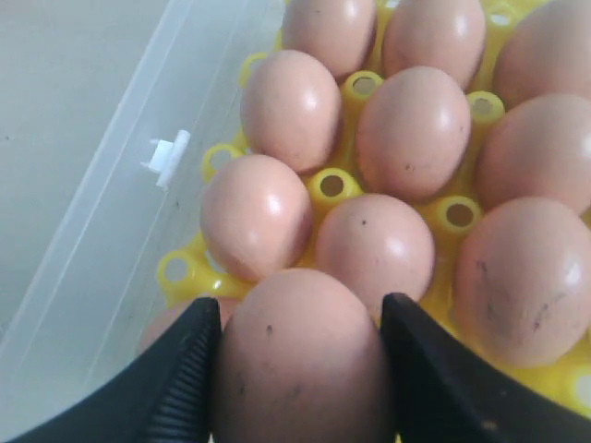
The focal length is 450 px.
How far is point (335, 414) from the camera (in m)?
0.087
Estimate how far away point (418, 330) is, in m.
0.094
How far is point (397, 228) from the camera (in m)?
0.143
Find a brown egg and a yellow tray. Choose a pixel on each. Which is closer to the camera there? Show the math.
Brown egg: pixel (522, 293), depth ≈ 13.4 cm
Yellow tray: pixel (450, 216), depth ≈ 16.6 cm
Comparison: 13.4 < 16.6
Closer to the camera: brown egg
